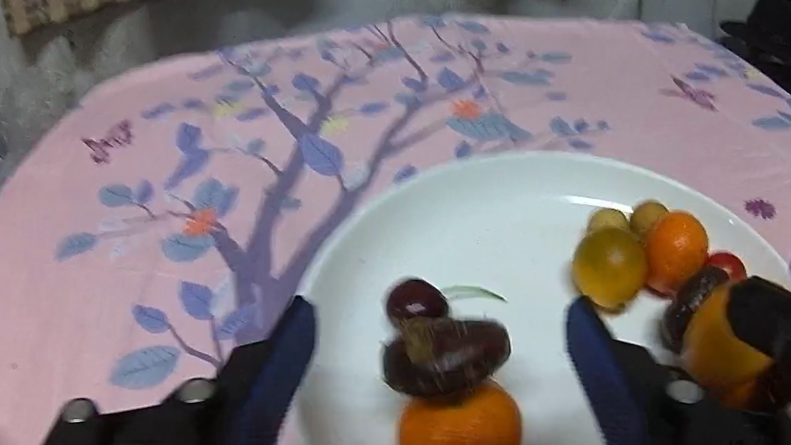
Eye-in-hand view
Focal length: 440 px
[request] Camera-to-dark brown wrinkled fruit at x=439, y=356 range? No need to be exact.
[reply] 5 inches.
